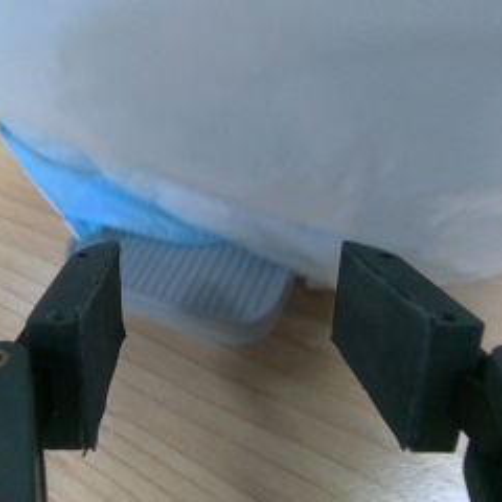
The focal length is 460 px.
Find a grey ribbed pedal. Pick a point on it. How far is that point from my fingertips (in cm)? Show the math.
Where the fingertips would meet: pixel (225, 277), depth ≈ 11.2 cm
Grey ribbed pedal: pixel (210, 289), depth ≈ 12.3 cm
Ahead = object depth - fingertip depth = 12.3 - 11.2 = 1.1 cm
Right of the fingertips ≈ -0.3 cm
Down from the fingertips ≈ 0.4 cm
Total distance = √(ahead² + right² + down²) = √(1.1² + (-0.3)² + 0.4²) = 1.2 cm
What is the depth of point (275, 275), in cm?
11.8
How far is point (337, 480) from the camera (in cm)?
11.7
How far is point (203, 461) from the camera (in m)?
0.12
